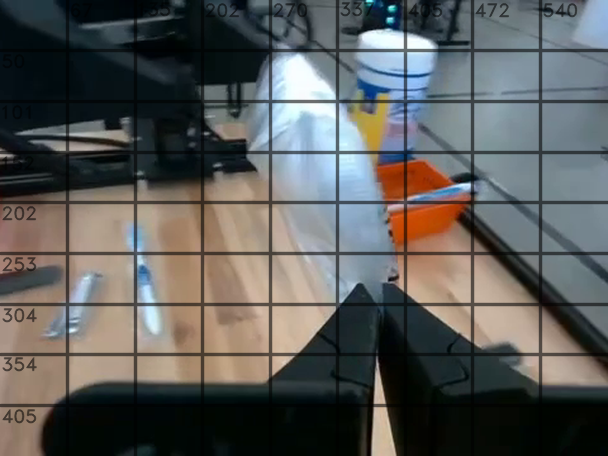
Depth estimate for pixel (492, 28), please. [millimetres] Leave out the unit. 5350
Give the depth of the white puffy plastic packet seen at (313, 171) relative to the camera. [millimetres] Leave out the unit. 116
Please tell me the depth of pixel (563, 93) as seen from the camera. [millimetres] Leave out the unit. 3880
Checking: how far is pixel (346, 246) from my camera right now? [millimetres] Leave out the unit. 113
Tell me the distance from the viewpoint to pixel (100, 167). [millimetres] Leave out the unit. 597
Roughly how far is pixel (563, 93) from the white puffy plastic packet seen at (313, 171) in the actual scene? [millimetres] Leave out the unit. 4755
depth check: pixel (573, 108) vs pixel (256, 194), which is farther pixel (573, 108)
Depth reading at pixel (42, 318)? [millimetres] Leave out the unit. 417
